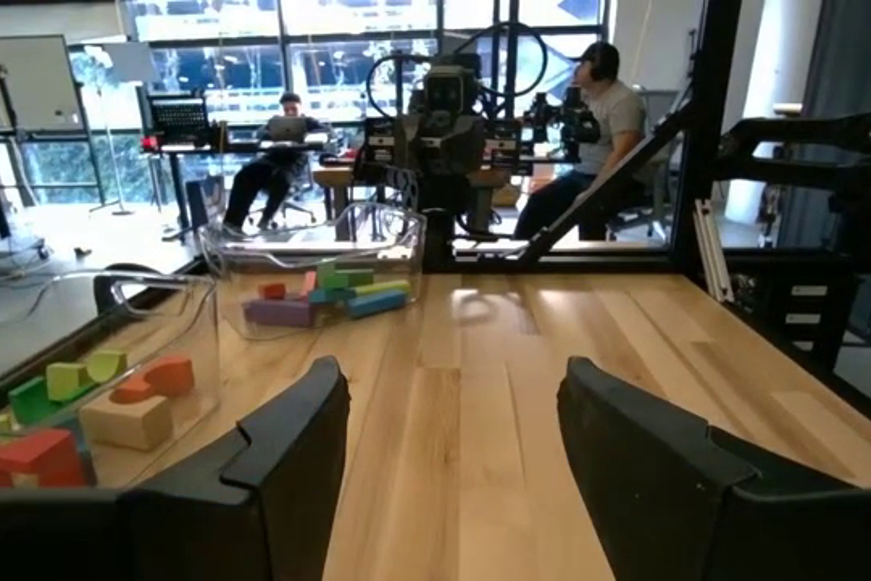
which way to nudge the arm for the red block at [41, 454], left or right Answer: Left
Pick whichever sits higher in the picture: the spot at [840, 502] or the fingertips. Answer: The fingertips
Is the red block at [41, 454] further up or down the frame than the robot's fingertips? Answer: Down
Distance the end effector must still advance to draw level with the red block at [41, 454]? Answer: 153 mm
